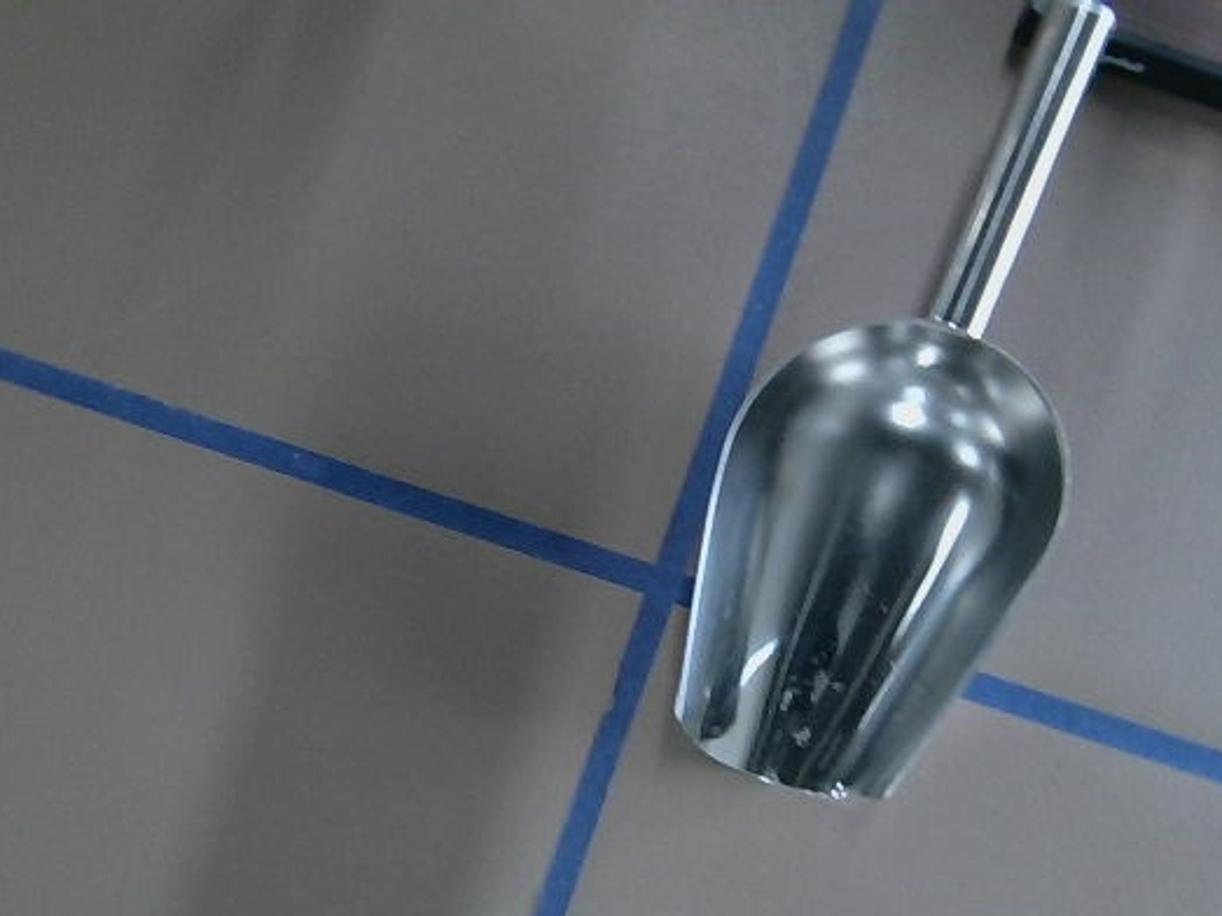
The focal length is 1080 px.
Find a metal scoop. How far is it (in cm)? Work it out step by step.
Location: (893, 473)
Opposite edges: (832, 334), (1067, 478)
Apparent size = √((1067 − 832)² + (478 − 334)²) = 276 px
True size ≈ 7.7 cm
Distance from the camera = focal length × true size / apparent size = 1080 × 7.7 / 276 = 30.1 cm
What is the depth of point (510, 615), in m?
0.35
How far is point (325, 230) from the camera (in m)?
0.35
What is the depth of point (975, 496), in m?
0.31
